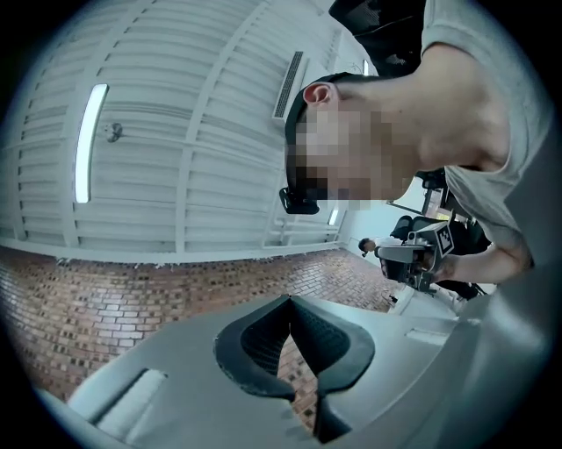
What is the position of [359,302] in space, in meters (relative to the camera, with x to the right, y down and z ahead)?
(0.907, 0.943, 1.344)

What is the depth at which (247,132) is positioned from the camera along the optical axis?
1565 millimetres

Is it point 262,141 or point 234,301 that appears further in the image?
point 262,141

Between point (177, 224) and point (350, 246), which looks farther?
point (350, 246)

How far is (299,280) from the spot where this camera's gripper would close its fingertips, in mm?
1621

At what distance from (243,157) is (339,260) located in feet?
7.96

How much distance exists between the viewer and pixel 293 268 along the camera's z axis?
183.1cm

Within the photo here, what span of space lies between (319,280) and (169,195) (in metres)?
2.24

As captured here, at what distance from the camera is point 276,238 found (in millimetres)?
2317

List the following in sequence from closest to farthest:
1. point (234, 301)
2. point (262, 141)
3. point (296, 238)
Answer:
point (234, 301) → point (262, 141) → point (296, 238)

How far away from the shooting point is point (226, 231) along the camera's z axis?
75.91 inches

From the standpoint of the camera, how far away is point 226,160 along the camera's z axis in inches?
61.98

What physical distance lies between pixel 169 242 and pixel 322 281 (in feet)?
7.15

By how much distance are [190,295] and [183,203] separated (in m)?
1.09

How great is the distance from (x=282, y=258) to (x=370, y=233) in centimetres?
224.2

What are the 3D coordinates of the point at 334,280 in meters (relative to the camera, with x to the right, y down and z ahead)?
(0.704, 0.784, 1.744)

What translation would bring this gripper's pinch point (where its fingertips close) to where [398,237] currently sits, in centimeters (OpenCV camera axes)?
(109.3, 6.2, 94.2)

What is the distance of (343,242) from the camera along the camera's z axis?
330.4 cm

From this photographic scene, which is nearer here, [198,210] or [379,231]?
[198,210]

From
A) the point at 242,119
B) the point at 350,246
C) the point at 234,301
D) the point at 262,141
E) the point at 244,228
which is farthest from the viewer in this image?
the point at 350,246

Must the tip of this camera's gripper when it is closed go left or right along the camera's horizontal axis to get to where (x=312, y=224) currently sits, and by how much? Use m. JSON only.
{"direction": "right", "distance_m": 0.550}

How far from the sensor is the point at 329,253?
267.5 centimetres

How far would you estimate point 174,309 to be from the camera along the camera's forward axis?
752 millimetres

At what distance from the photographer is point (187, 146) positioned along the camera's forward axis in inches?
47.39

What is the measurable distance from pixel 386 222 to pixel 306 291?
2.54 meters

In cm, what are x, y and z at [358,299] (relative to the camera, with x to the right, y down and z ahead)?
(92.5, 93.0, 140.4)

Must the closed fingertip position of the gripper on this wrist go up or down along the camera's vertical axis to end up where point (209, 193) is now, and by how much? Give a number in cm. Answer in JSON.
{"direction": "up", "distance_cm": 48.3}
